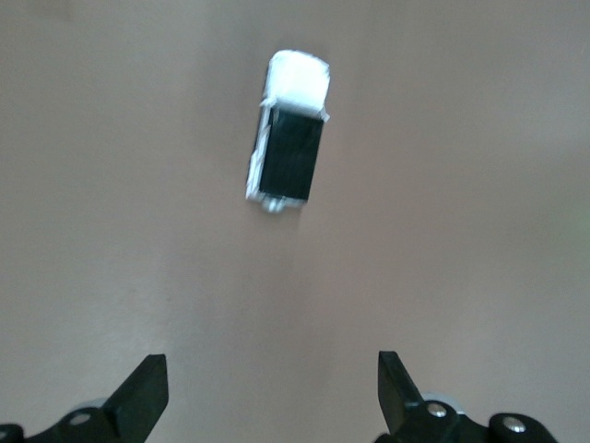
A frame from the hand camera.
Can the camera see the jeep toy right now? Yes or no?
yes

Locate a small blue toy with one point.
small blue toy not found

So how far away from us is the surface at (487, 378) in this picture?
45.5 cm

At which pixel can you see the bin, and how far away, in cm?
not in frame

